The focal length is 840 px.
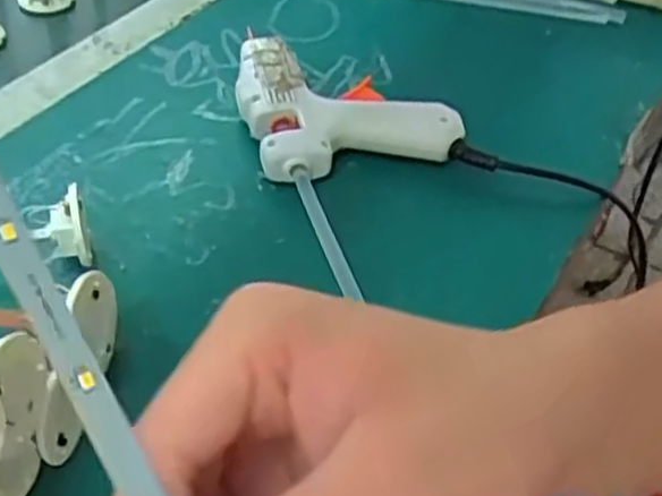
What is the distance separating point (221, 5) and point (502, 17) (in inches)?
7.78

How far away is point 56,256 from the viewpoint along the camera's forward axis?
1.241ft

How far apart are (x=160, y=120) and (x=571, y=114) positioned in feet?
0.808

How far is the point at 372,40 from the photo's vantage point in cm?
56.5

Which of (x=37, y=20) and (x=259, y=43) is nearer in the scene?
(x=259, y=43)

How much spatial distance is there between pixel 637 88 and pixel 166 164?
0.300 meters

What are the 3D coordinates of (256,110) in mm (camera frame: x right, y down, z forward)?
(-40, -74, 455)

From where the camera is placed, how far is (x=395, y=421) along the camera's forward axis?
0.587ft

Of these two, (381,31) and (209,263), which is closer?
(209,263)

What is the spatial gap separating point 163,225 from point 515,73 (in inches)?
10.48

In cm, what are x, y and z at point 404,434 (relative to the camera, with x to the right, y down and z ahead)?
(1.5, 3.9, 17.7)

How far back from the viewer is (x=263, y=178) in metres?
0.445

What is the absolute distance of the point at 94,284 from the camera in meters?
0.307

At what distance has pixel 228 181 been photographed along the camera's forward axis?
44.4cm

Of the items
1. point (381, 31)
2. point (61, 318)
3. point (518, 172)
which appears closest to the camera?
point (61, 318)

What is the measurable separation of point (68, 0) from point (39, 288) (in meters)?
0.497

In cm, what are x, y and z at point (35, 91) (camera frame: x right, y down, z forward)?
(-18.1, -9.6, 50.9)

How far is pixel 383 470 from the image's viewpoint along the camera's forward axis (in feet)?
0.568

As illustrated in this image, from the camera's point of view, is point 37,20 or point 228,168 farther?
point 37,20

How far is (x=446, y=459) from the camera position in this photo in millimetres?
176

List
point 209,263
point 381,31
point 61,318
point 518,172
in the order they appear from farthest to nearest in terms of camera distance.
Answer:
point 381,31, point 518,172, point 209,263, point 61,318

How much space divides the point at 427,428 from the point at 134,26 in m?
0.441

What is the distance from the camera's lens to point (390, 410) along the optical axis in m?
0.181
